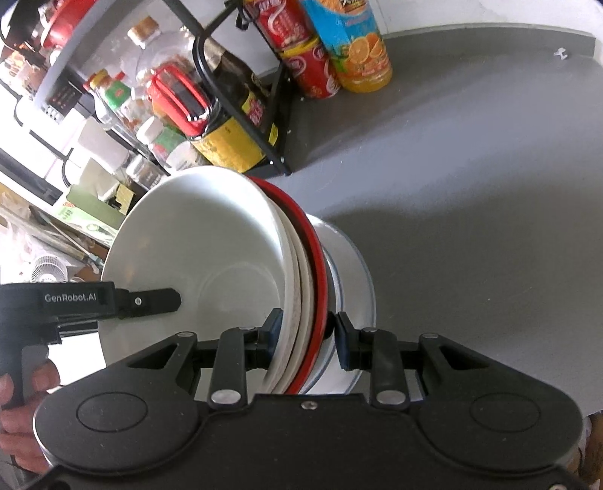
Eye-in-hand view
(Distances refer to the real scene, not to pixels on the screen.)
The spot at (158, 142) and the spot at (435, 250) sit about three hundred seventy-five millimetres from each other.
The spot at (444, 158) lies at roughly two hundred sixty-eight millimetres from the camera.
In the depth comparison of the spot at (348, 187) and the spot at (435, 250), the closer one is the spot at (435, 250).
